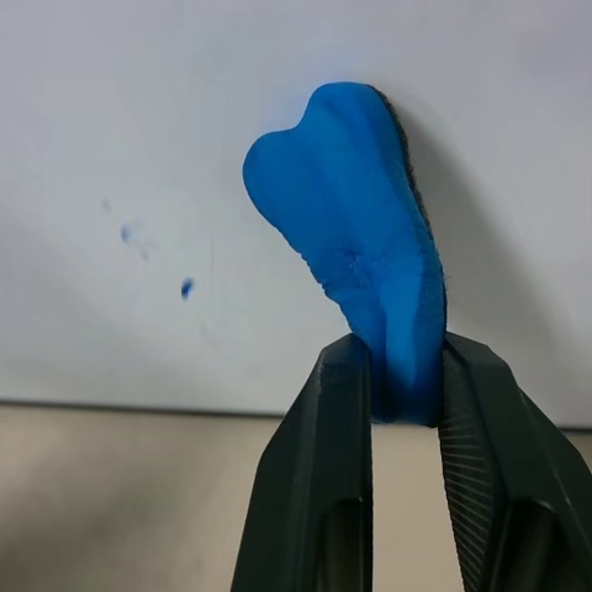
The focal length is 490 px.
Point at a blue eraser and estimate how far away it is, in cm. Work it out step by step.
Location: (355, 264)
Endpoints: (301, 118), (441, 368)
Span in the image = √((441 − 301)² + (368 − 118)²) = 287 px
Physical span ≈ 5.5 cm
Depth = focal length × physical span / span in the image = 490 × 5.5 / 287 = 9.4 cm
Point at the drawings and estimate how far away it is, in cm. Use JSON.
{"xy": [185, 290], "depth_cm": 13.5}
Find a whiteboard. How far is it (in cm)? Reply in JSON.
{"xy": [546, 148], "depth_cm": 9.8}
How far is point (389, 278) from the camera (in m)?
0.092
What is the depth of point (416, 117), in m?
0.095
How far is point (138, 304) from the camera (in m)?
0.142
